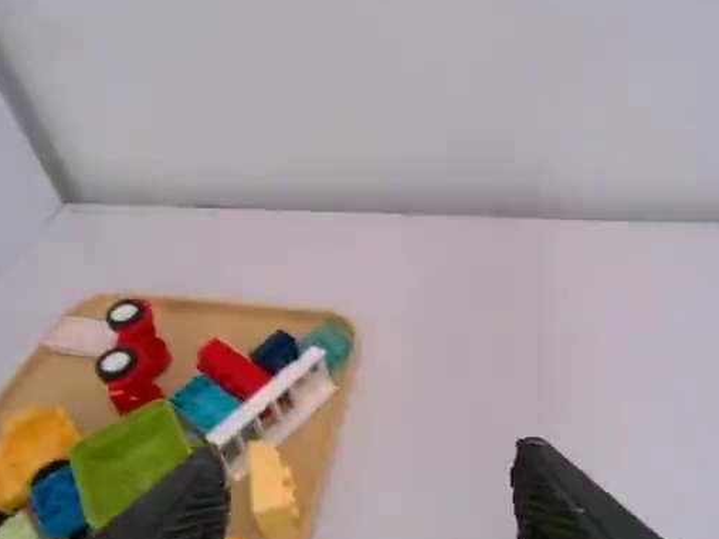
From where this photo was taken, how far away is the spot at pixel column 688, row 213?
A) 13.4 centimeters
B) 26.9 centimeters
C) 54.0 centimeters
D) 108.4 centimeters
C

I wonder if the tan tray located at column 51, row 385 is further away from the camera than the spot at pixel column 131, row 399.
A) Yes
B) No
A

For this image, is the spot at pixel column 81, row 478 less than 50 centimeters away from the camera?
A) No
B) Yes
B

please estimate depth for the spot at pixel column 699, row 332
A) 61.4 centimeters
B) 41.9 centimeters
B

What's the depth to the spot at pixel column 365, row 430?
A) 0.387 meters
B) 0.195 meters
A

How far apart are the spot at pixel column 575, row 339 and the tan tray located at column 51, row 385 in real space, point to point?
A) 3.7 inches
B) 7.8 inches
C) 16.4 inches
C

